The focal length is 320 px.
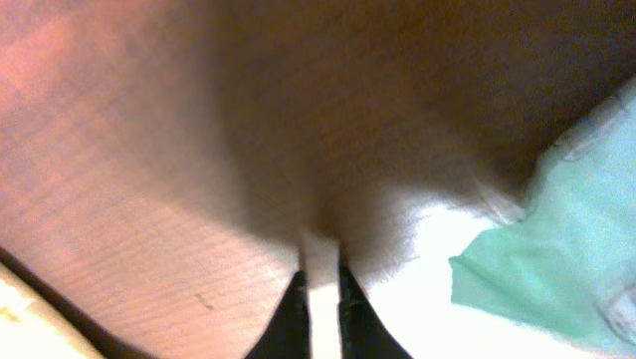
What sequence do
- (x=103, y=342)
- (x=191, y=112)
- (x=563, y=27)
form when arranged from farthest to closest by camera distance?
(x=103, y=342)
(x=191, y=112)
(x=563, y=27)

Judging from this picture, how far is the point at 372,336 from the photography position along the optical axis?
6.1 centimetres

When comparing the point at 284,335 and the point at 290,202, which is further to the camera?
the point at 290,202

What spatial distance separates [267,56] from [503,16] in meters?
0.05

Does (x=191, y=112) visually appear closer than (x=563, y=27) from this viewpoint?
No

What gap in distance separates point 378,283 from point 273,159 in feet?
0.15

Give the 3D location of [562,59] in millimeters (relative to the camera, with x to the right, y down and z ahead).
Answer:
(48, -23, 62)

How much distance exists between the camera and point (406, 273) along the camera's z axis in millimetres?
90

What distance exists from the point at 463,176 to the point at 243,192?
56 mm

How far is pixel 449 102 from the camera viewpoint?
7.0cm

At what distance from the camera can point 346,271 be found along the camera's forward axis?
90 millimetres

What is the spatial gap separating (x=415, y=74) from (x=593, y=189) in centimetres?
4.5

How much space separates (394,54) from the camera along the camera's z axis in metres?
0.07

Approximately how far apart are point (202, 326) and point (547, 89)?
4.84 inches

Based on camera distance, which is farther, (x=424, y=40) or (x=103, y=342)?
(x=103, y=342)

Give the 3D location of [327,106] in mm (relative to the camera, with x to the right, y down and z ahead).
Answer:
(2, -17, 74)

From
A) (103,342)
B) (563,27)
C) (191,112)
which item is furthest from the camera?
(103,342)

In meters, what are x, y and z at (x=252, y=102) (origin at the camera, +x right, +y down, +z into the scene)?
(-0.016, -0.018, 0.077)

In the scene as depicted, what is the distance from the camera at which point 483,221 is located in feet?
0.26

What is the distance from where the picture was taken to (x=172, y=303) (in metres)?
0.11

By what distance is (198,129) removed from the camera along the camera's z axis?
82mm

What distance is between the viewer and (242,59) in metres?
0.07

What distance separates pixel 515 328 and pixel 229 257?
3.34 inches
